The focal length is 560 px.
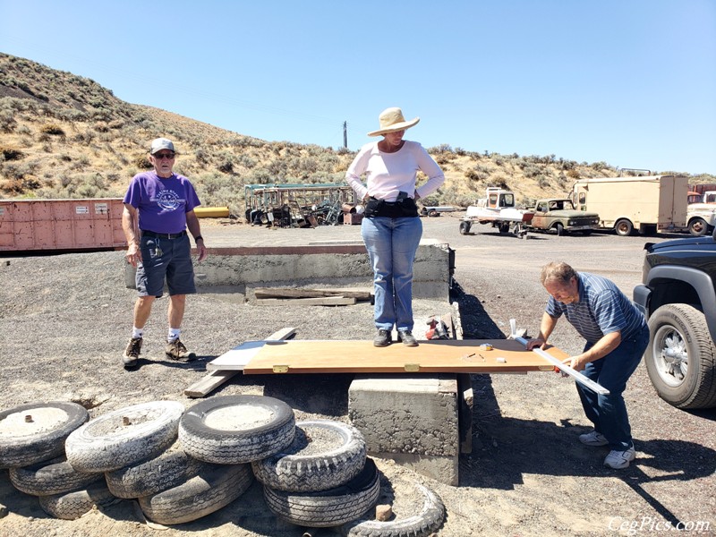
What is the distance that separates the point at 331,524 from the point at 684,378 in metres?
3.35

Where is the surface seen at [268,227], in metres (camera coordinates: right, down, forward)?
(-3.88, -1.77, 24.53)

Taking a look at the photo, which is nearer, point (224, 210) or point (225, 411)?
point (225, 411)

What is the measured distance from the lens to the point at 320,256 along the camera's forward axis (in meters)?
8.41

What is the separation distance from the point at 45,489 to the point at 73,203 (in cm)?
1362

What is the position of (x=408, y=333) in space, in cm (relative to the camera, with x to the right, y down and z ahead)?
(41, 52, 452)

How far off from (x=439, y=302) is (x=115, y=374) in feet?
15.2

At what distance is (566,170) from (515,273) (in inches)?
1636

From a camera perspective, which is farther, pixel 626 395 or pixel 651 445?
pixel 626 395

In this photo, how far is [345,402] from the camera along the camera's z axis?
4406 millimetres

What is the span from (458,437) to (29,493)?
8.72 ft

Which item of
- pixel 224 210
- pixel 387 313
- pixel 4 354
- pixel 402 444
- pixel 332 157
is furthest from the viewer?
pixel 332 157

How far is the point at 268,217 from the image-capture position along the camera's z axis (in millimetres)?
25562

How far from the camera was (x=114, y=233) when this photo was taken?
15.6m

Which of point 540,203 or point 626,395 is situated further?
point 540,203

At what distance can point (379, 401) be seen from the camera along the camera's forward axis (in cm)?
374

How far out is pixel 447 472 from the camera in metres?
3.69

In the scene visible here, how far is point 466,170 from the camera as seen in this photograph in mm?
46594

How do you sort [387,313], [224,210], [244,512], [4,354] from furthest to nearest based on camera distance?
[224,210] > [4,354] > [387,313] > [244,512]

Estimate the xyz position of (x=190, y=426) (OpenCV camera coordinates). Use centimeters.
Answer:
(-96, 90, 322)

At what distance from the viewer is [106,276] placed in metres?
9.34

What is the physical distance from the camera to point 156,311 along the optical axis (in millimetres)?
7762

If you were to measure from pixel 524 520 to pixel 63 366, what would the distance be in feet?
14.2
